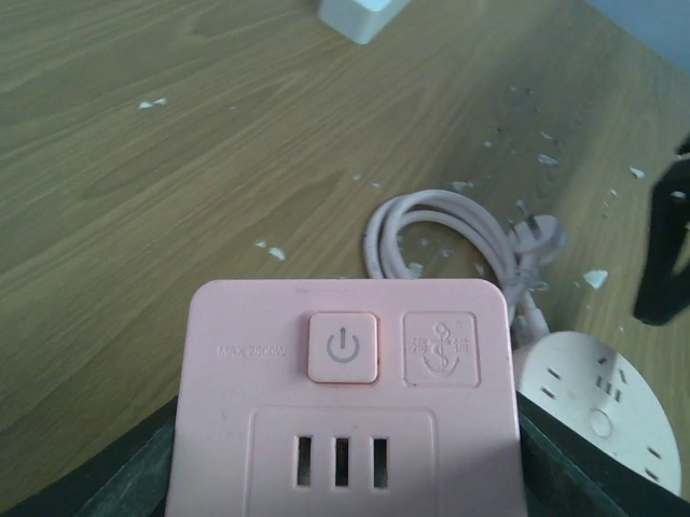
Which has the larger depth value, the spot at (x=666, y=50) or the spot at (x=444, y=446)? The spot at (x=666, y=50), it's more distant.
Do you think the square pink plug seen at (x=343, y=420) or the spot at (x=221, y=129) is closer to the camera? The square pink plug seen at (x=343, y=420) is nearer the lens.
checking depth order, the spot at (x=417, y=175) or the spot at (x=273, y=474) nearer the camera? the spot at (x=273, y=474)
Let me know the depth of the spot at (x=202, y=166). 9.7 inches, roughly.
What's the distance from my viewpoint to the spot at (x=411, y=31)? It's about 15.8 inches away.
